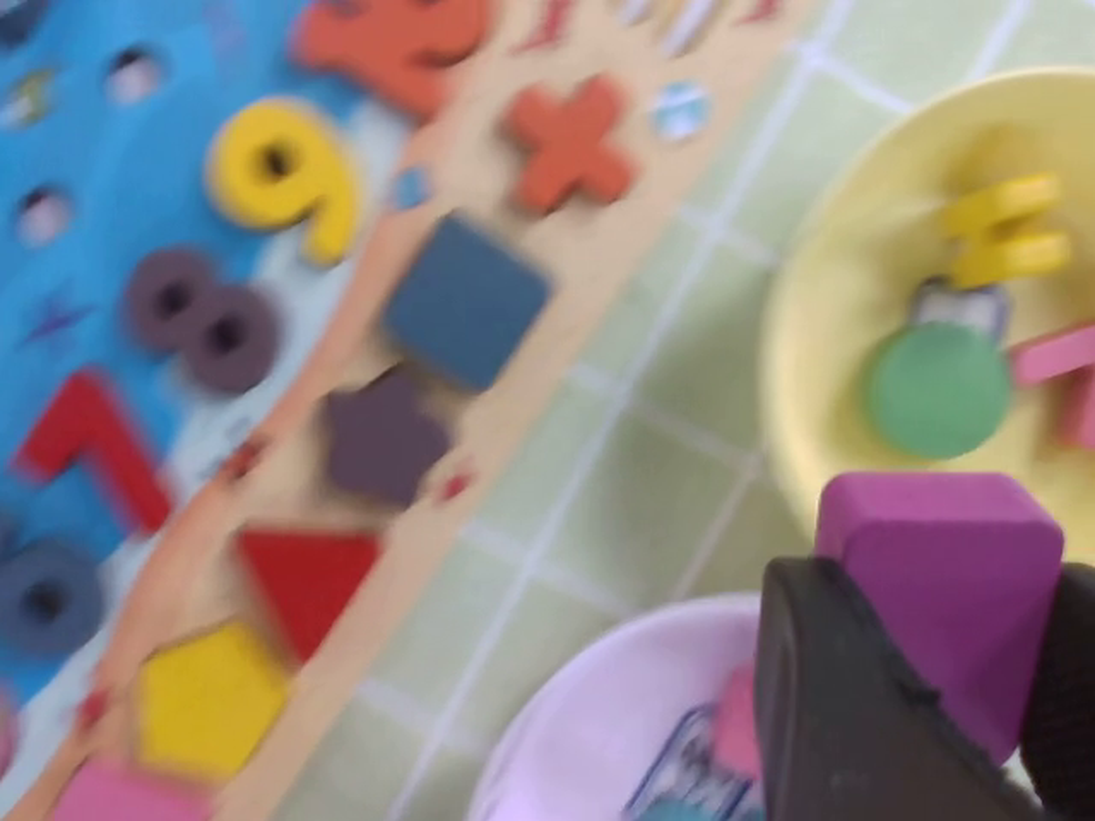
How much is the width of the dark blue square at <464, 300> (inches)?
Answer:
About 1.3 in.
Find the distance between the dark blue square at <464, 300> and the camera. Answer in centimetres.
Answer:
About 25.4 cm.
